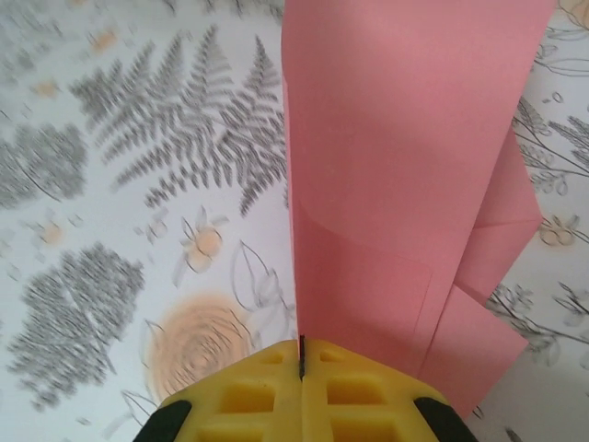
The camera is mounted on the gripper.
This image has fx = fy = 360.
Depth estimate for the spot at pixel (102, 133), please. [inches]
About 7.1 in
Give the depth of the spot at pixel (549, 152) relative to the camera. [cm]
About 12.3 cm
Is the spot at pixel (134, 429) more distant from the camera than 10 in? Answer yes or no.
No
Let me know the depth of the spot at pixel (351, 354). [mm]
About 80 mm
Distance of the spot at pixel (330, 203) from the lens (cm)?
About 12.0 cm
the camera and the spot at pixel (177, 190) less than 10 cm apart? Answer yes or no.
No
